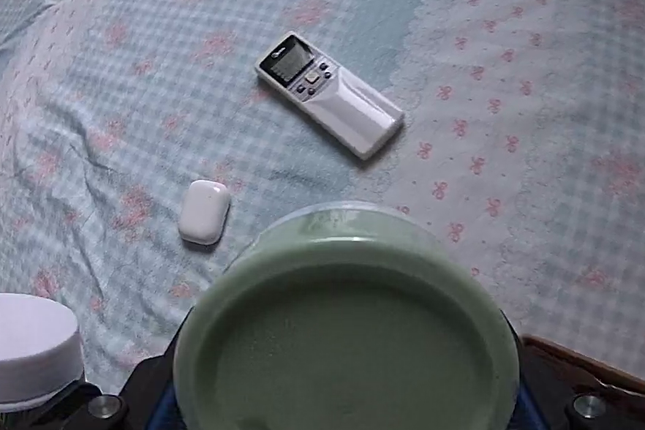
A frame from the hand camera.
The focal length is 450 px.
the bed at (599,112) or the pale green jar at (343,360) nearer to camera
pale green jar
Does a 2 centimeters opening suffice to grasp the remote control at (330,95) across its width? (Y/N)
N.
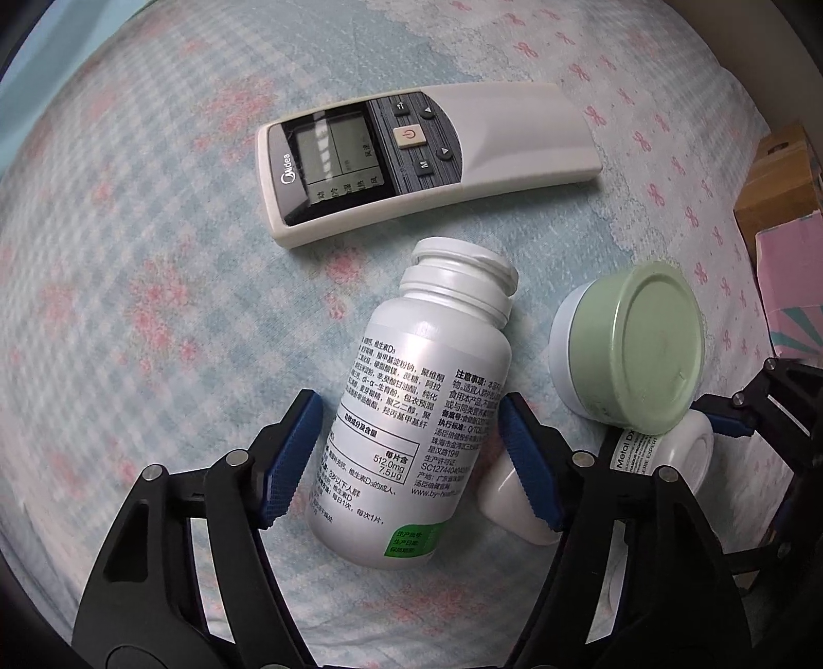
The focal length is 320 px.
the white pill bottle at (412,427) or the checked bedspread at (155,309) nearer to camera
white pill bottle
Does a 6 centimeters opening suffice to grasp the white pill bottle at (412,427) across its width? (Y/N)
Y.
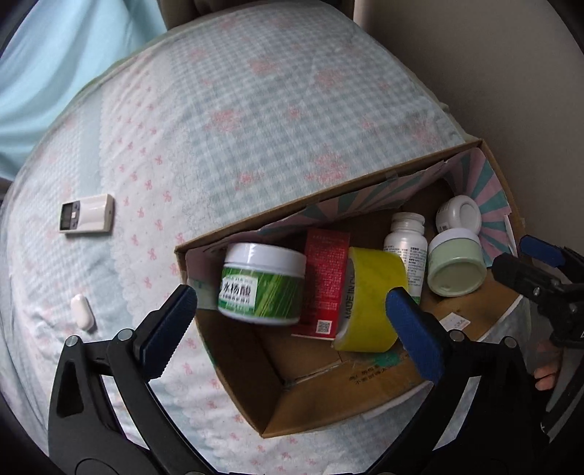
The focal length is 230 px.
the red carton at (325,289) or the green-labelled white-lidded jar at (261,285) nearer to camera
green-labelled white-lidded jar
